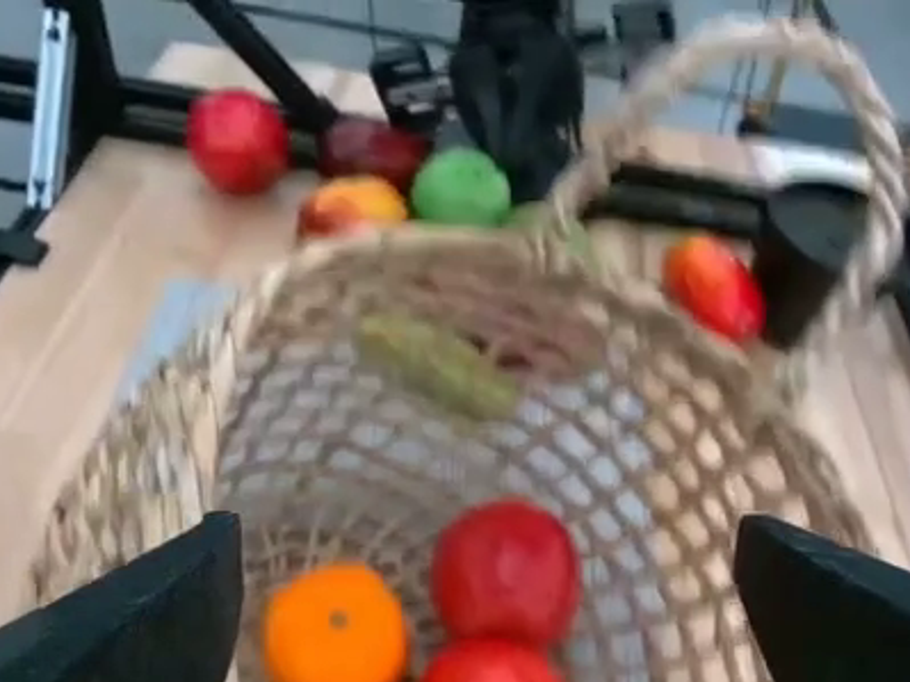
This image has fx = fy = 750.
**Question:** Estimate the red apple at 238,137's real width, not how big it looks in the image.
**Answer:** The red apple at 238,137 is approximately 8.0 centimetres in width.

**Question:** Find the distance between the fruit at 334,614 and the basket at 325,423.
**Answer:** The distance from the fruit at 334,614 to the basket at 325,423 is 12.4 centimetres.

